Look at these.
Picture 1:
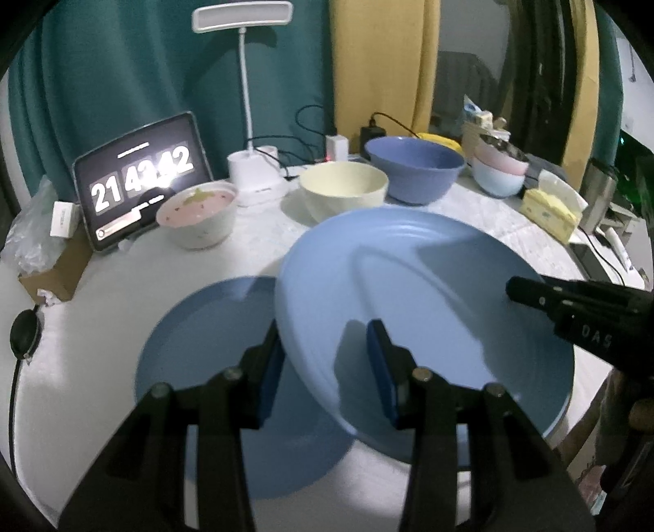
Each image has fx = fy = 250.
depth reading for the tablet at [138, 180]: 0.317 m
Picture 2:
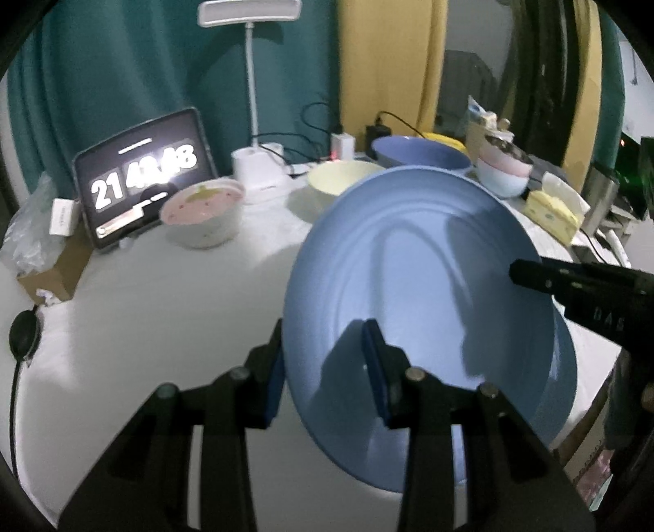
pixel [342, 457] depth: 0.084 m
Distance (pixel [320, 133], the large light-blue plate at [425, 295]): 0.441 m
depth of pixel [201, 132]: 0.354 m
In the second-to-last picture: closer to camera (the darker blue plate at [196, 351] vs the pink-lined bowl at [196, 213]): the darker blue plate
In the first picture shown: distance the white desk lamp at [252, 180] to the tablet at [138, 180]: 0.208 m
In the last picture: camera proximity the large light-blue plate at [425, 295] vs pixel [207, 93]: the large light-blue plate at [425, 295]
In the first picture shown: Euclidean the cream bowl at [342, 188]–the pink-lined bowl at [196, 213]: 0.232 m
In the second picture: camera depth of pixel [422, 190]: 0.147 m
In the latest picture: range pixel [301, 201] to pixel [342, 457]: 0.363 m
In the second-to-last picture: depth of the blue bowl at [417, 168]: 0.301 m
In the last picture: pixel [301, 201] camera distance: 0.395 m
